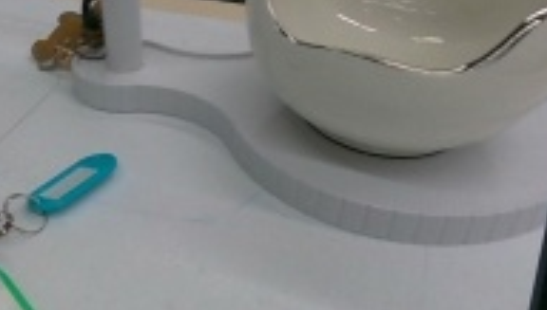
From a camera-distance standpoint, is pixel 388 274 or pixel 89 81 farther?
pixel 89 81

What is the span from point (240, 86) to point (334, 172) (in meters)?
0.079

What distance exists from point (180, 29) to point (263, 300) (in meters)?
0.235

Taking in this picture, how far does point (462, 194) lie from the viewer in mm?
265

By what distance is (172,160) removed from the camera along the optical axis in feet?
0.943

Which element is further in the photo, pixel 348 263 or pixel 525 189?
pixel 525 189

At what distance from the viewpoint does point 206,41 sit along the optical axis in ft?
1.297

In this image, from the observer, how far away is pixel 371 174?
0.269 m

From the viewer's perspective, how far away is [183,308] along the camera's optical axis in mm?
215

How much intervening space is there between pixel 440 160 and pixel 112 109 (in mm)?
160

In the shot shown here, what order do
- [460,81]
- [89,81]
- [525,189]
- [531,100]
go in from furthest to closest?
[89,81], [525,189], [531,100], [460,81]

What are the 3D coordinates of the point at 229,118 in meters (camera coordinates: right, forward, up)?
(-0.022, 0.295, 0.017)

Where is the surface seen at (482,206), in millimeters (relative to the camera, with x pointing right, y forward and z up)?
(81, 261, -21)

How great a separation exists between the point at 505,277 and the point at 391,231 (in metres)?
0.044

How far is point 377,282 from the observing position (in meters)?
0.236

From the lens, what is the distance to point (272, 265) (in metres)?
0.237

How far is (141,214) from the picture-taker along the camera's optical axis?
9.99 inches
